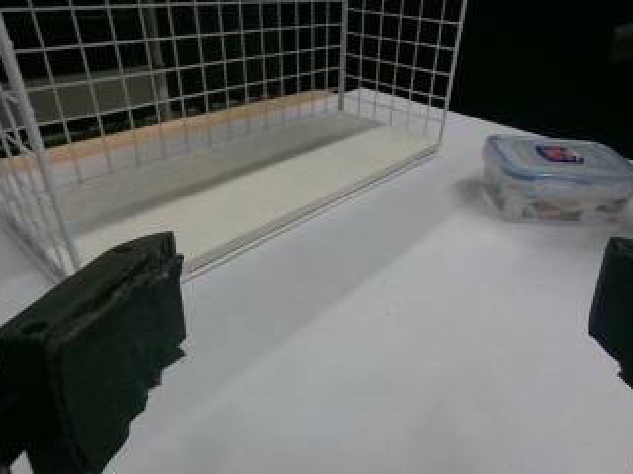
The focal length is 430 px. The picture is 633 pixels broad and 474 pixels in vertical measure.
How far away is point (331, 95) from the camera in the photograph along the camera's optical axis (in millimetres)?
673

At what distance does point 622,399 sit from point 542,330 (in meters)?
0.055

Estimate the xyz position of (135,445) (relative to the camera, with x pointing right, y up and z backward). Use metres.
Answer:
(-0.080, -0.093, -0.195)

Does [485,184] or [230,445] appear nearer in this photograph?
[230,445]

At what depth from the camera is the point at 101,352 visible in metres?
0.066

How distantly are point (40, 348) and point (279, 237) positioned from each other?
28.3 centimetres

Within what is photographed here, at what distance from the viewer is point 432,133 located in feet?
1.814

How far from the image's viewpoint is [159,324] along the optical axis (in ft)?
0.267

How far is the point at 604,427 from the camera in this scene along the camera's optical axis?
0.203 meters

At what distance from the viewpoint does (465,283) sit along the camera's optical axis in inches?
11.70

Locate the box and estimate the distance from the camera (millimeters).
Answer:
(560,178), 340 millimeters

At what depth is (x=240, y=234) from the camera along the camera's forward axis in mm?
317

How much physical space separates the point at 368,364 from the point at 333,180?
202 mm

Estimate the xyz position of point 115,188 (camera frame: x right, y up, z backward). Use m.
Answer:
(-0.166, 0.040, -0.368)

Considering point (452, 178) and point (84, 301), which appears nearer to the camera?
point (84, 301)

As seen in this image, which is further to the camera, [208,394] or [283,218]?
[283,218]

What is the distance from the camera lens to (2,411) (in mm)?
56

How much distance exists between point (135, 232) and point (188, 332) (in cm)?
10.1
